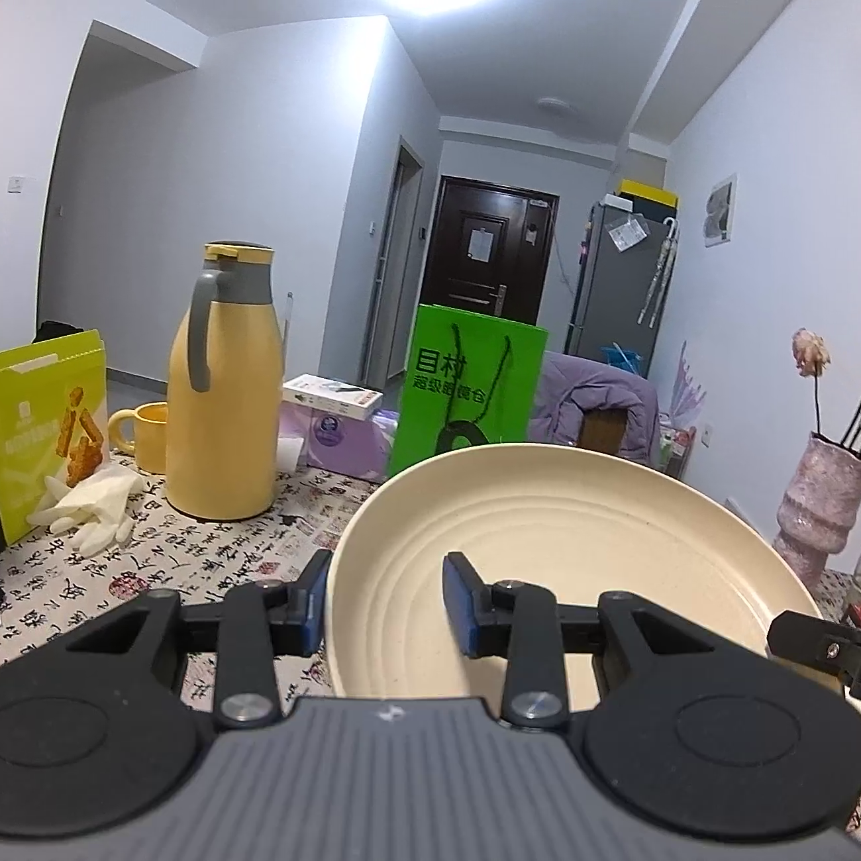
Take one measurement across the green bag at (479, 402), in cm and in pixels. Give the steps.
Actual size: about 17.3 cm
Edges: (403, 388), (530, 412)
Size in pixels = sqrt((530 - 403)^2 + (412 - 388)^2) = 129 px
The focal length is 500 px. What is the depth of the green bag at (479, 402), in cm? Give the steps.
Depth = focal length * actual size / size in pixels = 500 * 17.3 / 129 = 67.1 cm
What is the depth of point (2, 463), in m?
0.39
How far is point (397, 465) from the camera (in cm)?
69.7
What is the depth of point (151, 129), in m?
2.80
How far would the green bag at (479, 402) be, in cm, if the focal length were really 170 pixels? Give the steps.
Depth = focal length * actual size / size in pixels = 170 * 17.3 / 129 = 22.8 cm
